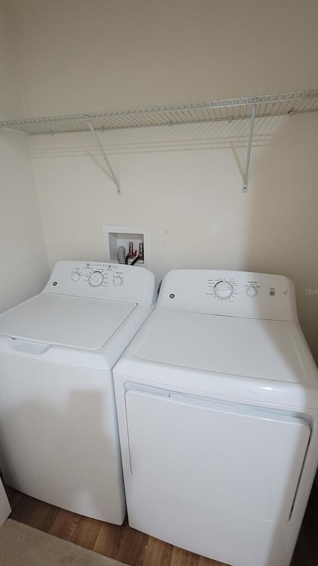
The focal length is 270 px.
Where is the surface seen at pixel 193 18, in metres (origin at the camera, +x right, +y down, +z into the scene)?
(0.15, -1.11, 1.16)

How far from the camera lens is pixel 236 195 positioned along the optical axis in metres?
1.34

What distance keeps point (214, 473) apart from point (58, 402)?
2.02ft

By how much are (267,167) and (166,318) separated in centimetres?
85

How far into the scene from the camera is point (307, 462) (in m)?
0.80

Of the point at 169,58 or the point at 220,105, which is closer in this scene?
the point at 220,105

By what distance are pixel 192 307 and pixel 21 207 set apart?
110 cm

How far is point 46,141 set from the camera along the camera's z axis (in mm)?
1522

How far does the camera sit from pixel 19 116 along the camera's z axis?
1468 mm

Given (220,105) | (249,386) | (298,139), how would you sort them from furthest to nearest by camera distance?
(298,139)
(220,105)
(249,386)

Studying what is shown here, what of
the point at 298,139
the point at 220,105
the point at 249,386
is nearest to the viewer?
the point at 249,386

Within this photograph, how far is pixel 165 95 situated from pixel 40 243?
1079 millimetres

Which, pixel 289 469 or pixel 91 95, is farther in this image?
pixel 91 95

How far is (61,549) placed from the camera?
114 centimetres

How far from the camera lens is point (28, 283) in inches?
62.3

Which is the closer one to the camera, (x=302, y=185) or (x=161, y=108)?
(x=161, y=108)

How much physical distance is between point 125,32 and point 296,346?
5.05 feet

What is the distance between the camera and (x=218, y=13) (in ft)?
3.74

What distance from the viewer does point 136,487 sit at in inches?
41.4

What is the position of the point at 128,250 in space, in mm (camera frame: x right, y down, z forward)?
(-191, -197, 1645)

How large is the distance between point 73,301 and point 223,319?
757mm

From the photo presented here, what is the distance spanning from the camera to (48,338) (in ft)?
3.39

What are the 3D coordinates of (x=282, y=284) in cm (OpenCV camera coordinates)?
(57, 1, 124)
